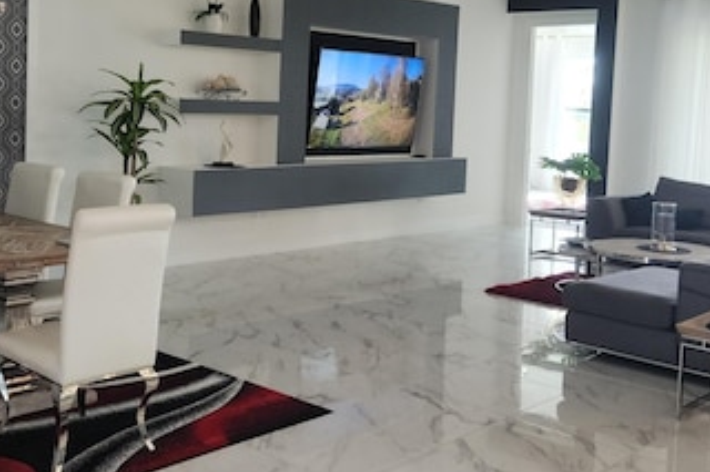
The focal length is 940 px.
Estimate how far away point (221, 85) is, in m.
7.410
